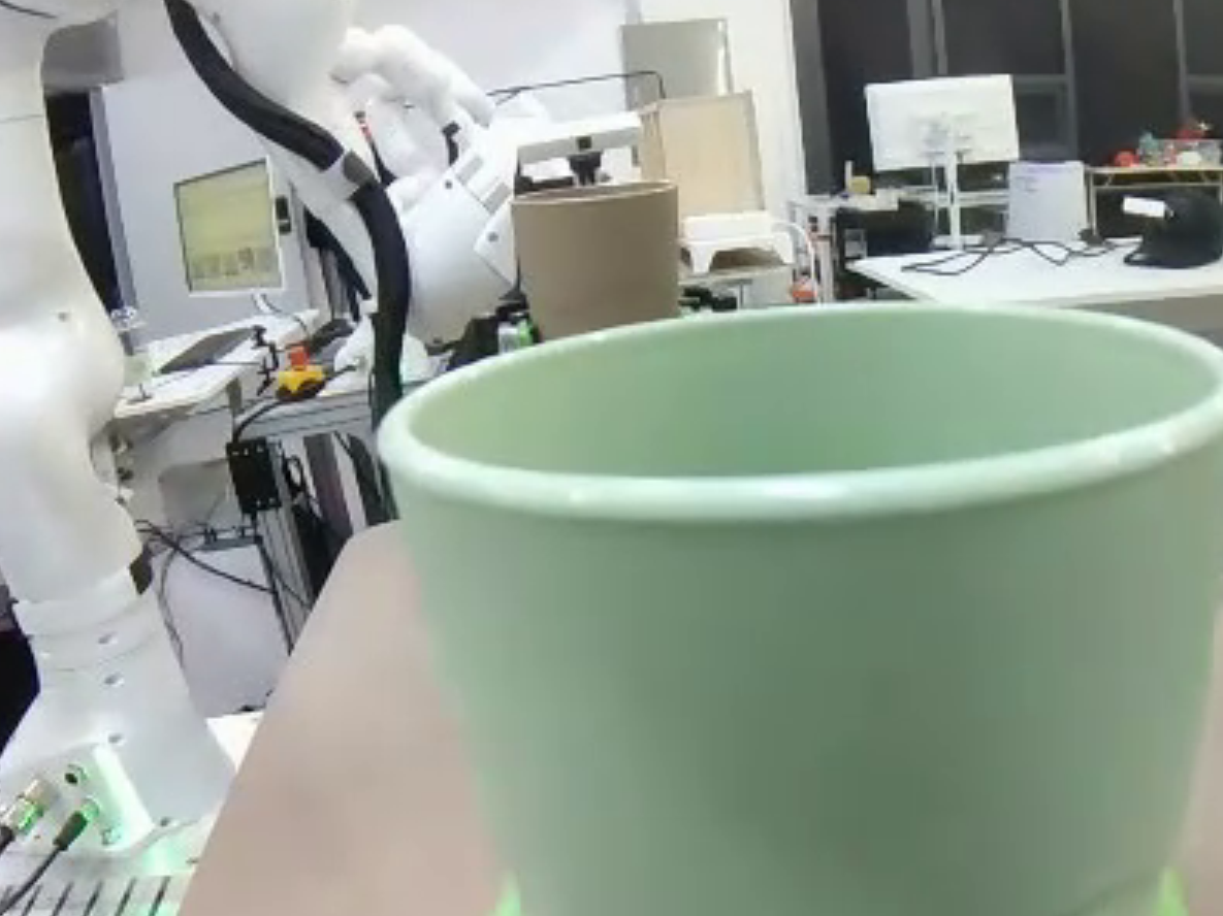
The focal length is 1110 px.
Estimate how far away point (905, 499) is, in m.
0.062
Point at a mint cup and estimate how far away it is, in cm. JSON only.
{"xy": [818, 604], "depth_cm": 6.4}
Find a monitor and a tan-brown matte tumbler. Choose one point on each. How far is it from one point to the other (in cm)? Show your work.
Monitor: pixel (930, 119), depth ~ 534.8 cm
Tan-brown matte tumbler: pixel (592, 242), depth ~ 52.5 cm
Offset in the image plane ~ 230.9 cm
Depth offset = 534.8 - 52.5 = 482.3 cm
Distance = sqrt(offset in the image plane**2 + depth offset**2) = sqrt(230.9**2 + 482.3**2) = 534.7 cm
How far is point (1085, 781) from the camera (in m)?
0.075
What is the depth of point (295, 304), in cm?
319.8
